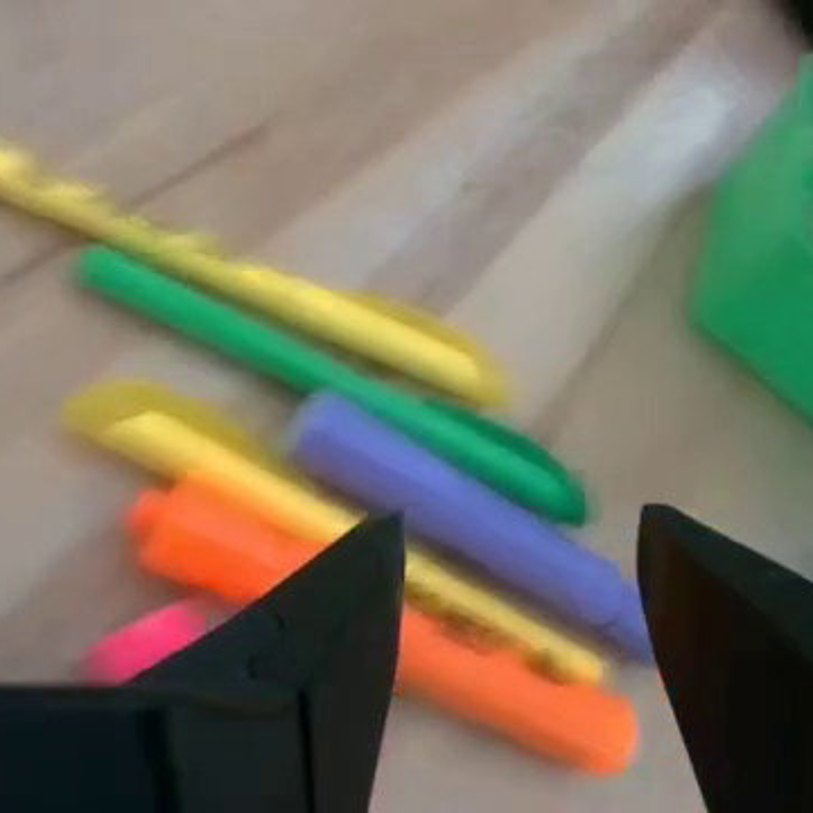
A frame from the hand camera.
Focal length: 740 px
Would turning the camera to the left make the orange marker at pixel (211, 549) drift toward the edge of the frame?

no

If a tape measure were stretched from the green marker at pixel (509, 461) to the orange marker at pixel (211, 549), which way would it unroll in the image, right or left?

left

